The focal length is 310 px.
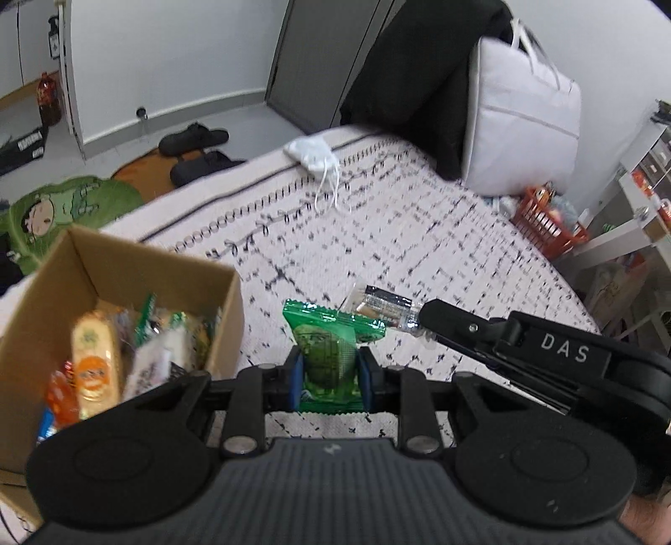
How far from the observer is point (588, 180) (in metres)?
0.616

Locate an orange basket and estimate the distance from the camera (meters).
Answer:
[545, 218], 0.445 meters

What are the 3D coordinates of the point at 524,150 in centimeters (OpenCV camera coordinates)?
(35.2, -23.4, 45.6)

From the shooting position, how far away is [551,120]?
0.439m

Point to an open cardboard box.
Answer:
(229, 294)

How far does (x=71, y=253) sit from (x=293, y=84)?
1357mm

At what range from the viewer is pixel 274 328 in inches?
11.04

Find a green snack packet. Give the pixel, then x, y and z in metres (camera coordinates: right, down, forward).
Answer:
(331, 354), at (0.000, 0.033, 0.133)

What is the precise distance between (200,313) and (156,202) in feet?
0.555

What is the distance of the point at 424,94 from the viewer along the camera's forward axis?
412 mm

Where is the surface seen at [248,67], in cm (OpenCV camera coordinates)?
(-38.2, -96.7, 115.1)

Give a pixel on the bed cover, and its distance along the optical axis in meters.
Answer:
(420,235), 0.392 meters

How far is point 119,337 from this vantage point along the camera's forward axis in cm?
19.6

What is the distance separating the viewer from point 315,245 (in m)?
0.343

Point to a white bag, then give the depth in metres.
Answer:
(520, 113), 0.413 metres

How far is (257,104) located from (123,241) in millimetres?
1463

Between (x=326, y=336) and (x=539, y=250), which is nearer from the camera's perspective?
(x=326, y=336)

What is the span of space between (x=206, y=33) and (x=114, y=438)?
1.358 meters

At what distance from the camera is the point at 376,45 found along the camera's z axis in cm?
44.0

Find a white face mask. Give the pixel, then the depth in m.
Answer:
(313,153), 0.381 m

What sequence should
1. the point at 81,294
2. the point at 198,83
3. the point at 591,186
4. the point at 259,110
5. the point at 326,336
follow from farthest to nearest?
the point at 259,110 > the point at 198,83 > the point at 591,186 > the point at 81,294 > the point at 326,336

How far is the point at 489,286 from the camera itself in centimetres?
37.8

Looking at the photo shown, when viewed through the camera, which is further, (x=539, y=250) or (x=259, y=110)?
(x=259, y=110)
